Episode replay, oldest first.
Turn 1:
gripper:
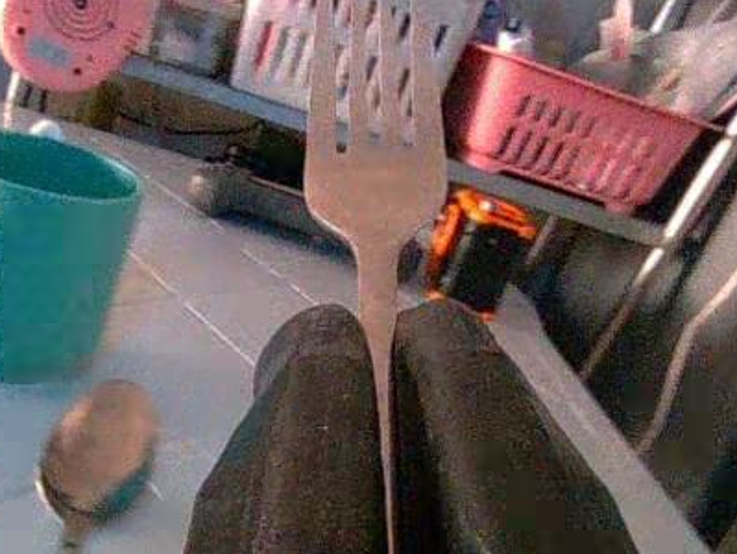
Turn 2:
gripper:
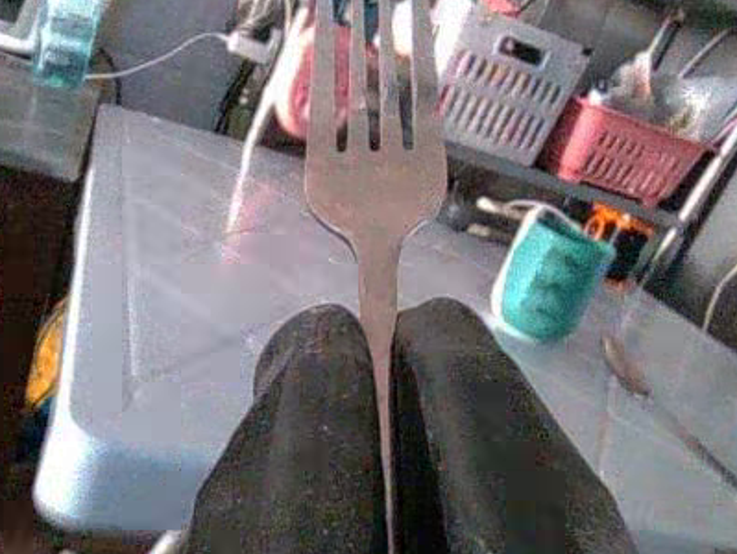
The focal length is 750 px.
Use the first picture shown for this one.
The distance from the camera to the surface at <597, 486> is 6.7 cm.
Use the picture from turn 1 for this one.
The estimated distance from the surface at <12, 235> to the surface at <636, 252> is 81.3 cm.
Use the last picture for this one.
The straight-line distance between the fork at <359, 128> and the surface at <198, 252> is 45.1 cm.
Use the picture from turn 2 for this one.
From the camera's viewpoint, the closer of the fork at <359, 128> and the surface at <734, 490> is the fork at <359, 128>.
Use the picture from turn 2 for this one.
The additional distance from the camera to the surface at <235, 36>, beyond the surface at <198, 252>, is 53.4 cm.
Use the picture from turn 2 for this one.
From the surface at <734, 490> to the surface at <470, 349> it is 51.3 cm.
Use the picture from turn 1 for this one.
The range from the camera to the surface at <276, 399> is 7.1 cm.
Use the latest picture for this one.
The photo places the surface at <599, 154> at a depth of 119.3 cm.
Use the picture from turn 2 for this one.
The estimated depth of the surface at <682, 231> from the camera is 129.7 cm.
